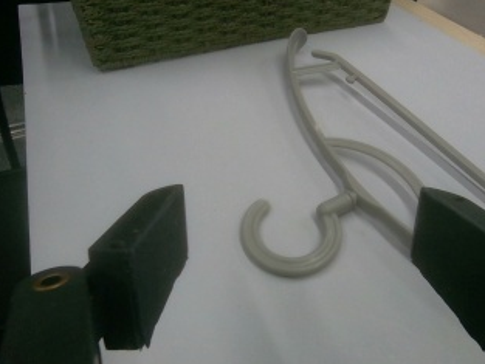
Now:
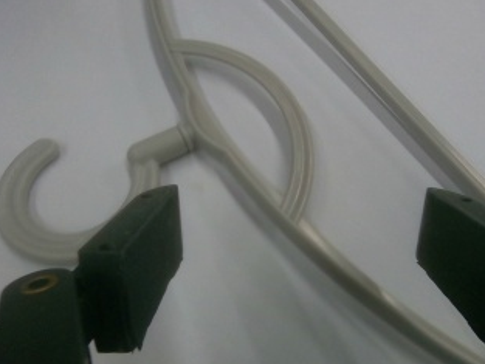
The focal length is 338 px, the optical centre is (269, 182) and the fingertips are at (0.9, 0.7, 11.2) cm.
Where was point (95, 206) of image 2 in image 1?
[300, 243]
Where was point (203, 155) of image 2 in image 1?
[360, 212]
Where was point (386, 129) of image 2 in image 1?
[479, 197]
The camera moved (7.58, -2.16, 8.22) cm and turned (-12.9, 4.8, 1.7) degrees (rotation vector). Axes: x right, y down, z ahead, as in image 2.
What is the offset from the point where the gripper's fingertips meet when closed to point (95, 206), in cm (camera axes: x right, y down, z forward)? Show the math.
Match in image 1: (300, 243)
Lens distortion: small
With the camera's turn undone = (300, 243) rotated by (12.9, -4.8, -1.7) degrees = (272, 166)
Disparity in x = 272 − 95 = 177 px
Pixels from centre = 272 − 269 = 3 px
Depth = (focal length × move right − pixels from centre × move ahead) ÷ disparity = (338 × 7.58 − 3 × 8.22) ÷ 177 = (2562.04 − 24.66) ÷ 177 = 2537.38 ÷ 177 = 14.3 cm
Right of the camera = (x − centre x) × depth ÷ focal length = (95 − 269) × 14.3 ÷ 338 = -7.4 cm
Down from the camera = (y − centre y) × depth ÷ focal length = (206 − 182) × 14.3 ÷ 338 = 1.0 cm
Offset = (right, down, depth) − fingertips = (-7.4, 1.0, 14.3) − (0.9, 0.7, 11.2) = (-8.3, 0.3, 3.1) cm
Would the fingertips close on that exact spot? no
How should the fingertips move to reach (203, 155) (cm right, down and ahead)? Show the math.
Match in image 1: (360, 212)
Lens distortion: small
With the camera's turn undone = (360, 212) rotated by (12.9, -4.8, -1.7) degrees = (330, 133)
Disparity in x = 330 − 203 = 127 px
Pixels from centre = 330 − 269 = 61 px
Depth = (focal length × move right − pixels from centre × move ahead) ÷ disparity = (338 × 7.58 − 61 × 8.22) ÷ 127 = (2562.04 − 501.42) ÷ 127 = 2060.62 ÷ 127 = 16.2 cm
Right of the camera = (x − centre x) × depth ÷ focal length = (203 − 269) × 16.2 ÷ 338 = -3.2 cm
Down from the camera = (y − centre y) × depth ÷ focal length = (155 − 182) × 16.2 ÷ 338 = -1.3 cm
Offset = (right, down, depth) − fingertips = (-3.2, -1.3, 16.2) − (0.9, 0.7, 11.2) = (-4.1, -2.0, 5.0) cm
Would the fingertips close on that exact spot? no
